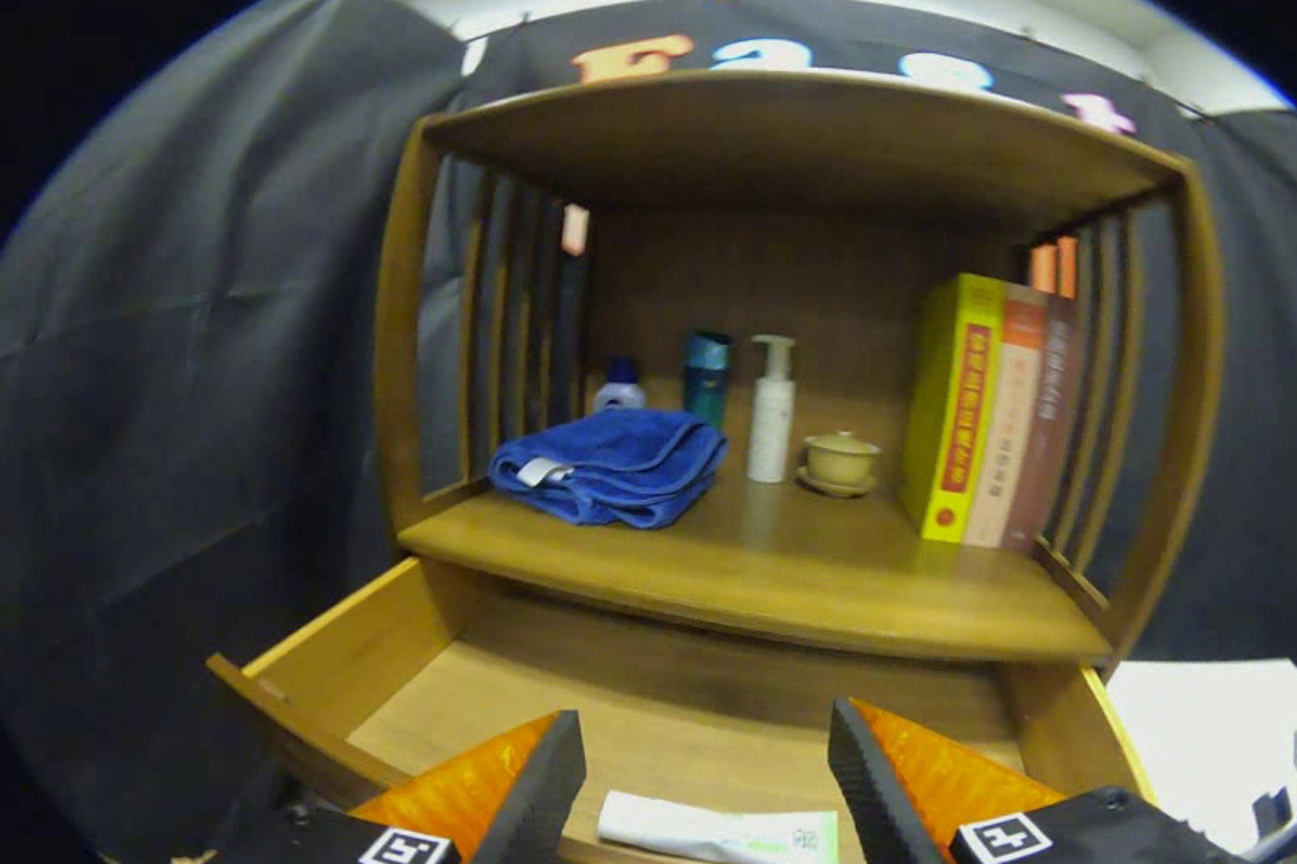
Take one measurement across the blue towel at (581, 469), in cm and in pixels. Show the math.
Physical size ≈ 22.1 cm
Opposite edges: (488, 469), (714, 469)
Size in the image = 714 - 488 = 226 px
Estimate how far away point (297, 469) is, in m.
0.701
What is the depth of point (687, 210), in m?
0.603
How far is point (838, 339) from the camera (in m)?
0.625
